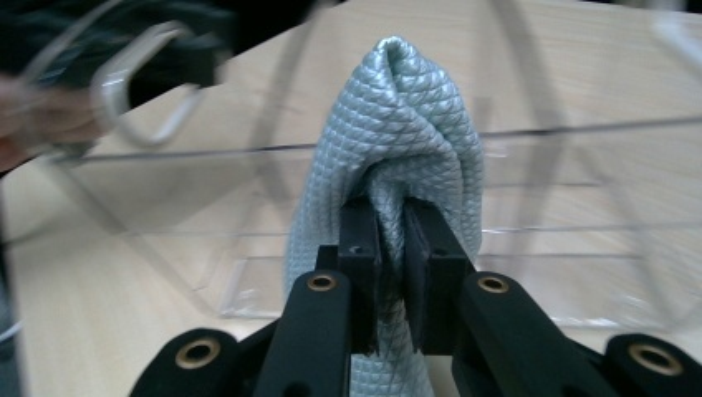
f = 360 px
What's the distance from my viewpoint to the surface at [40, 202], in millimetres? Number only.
332
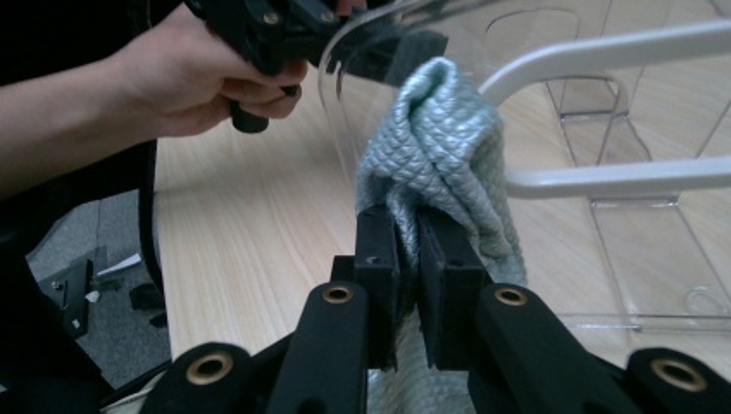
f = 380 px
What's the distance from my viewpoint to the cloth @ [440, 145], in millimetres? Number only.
84
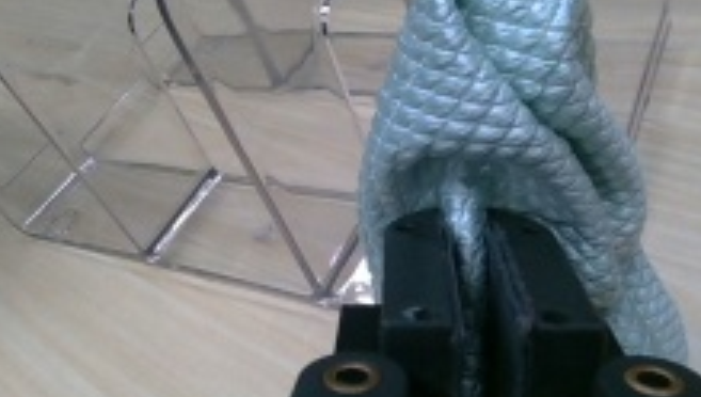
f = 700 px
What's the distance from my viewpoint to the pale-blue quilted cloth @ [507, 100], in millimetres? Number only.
91
